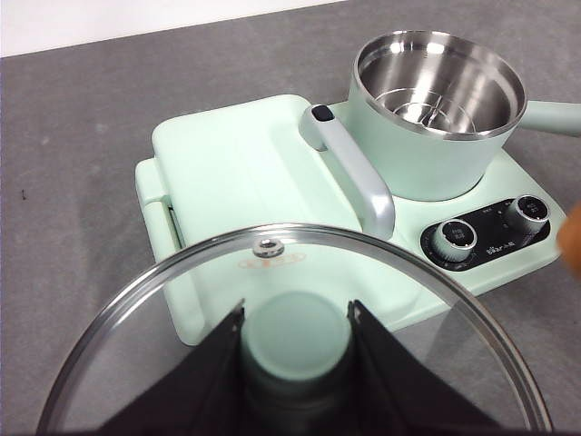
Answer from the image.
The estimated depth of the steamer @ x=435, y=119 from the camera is 43.3 cm.
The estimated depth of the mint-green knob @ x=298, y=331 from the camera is 10.4 cm.
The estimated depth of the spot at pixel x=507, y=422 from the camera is 14.2 cm.
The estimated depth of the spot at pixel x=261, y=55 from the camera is 62.5 cm.
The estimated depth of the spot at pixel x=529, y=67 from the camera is 64.9 cm.
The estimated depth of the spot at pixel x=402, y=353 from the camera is 8.9 cm.
